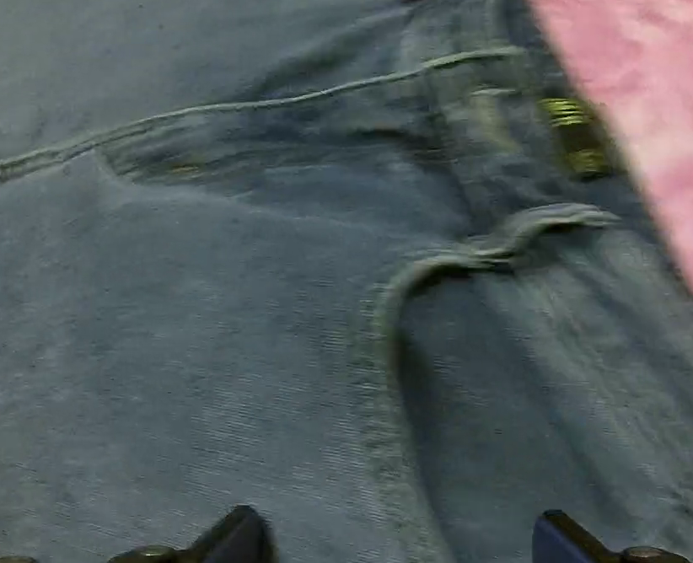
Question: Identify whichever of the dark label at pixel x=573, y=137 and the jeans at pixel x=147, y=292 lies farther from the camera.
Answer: The dark label.

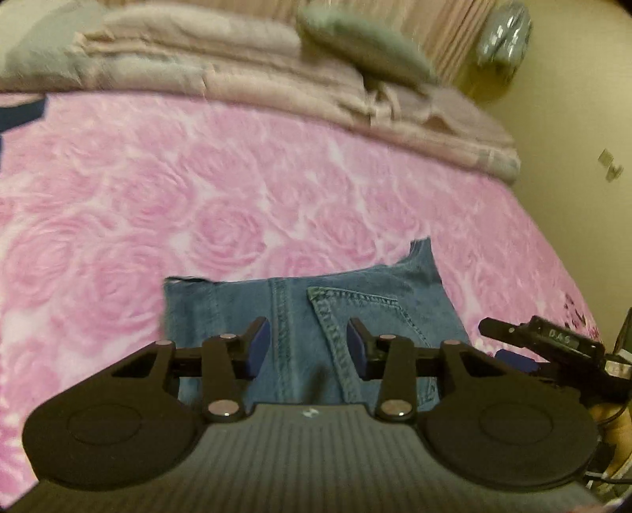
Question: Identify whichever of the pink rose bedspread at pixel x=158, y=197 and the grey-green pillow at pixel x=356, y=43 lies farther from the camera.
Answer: The grey-green pillow.

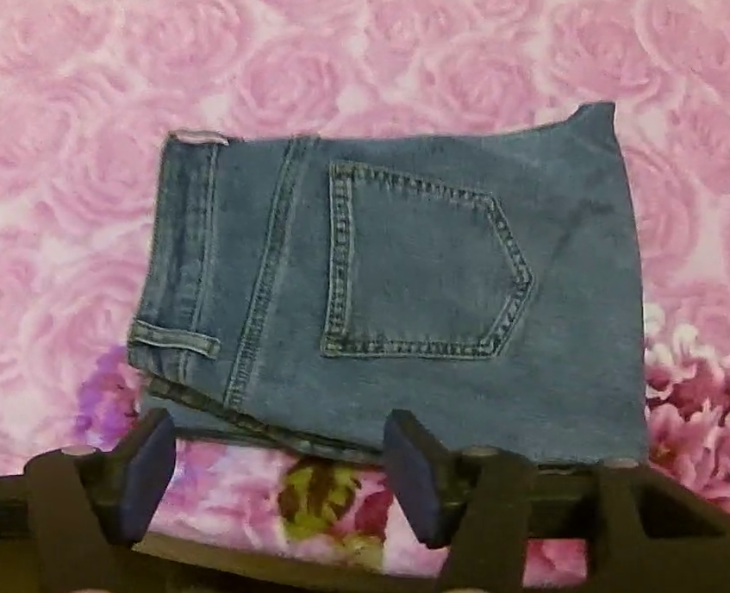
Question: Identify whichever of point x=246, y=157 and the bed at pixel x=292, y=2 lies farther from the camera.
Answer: The bed at pixel x=292, y=2.

